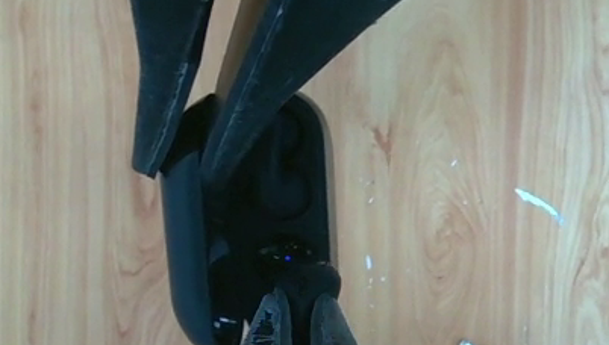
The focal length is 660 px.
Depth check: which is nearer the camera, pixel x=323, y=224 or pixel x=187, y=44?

pixel x=187, y=44

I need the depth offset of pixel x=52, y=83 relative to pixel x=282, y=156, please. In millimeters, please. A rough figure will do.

298

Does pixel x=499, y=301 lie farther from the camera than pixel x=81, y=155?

no

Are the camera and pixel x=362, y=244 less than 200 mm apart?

no

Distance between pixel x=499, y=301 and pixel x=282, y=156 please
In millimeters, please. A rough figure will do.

268

